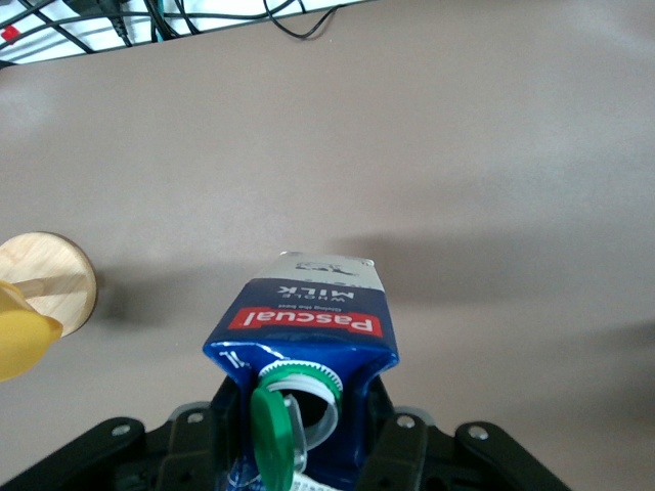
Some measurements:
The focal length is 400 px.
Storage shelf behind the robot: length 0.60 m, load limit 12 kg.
Please verify whether the lens is less than 23 cm from the surface at (457,48).
no

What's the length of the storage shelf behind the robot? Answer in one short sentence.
The storage shelf is 0.60 m long.

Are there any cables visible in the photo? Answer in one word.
Yes

How far from the camera would you say the surface at (230,368) is, in cm?
about 13.8 cm

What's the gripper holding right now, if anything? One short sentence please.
It's holding a blue milk carton.

Based on this photo, what's the distance between the milk at pixel (304,325) and the surface at (534,209), in cm?
about 39.3 cm

Along the viewing direction, how far away is the milk at pixel (304,325), in cm?
about 14.6 cm

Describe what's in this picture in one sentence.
A black gripper holds a blue Pascual milk carton with its green cap open over a plain beige-grey surface, with a round wooden piece and a yellow object at the left and dark cables at the top left.

